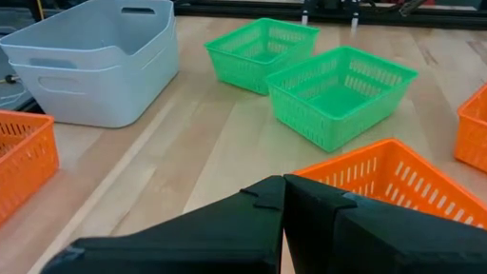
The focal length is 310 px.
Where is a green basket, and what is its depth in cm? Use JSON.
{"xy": [340, 91], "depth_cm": 46.1}
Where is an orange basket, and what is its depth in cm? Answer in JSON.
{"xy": [1, 141], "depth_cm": 32.6}
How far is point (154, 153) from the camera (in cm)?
35.8
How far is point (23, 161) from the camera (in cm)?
28.5
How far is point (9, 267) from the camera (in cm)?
24.8
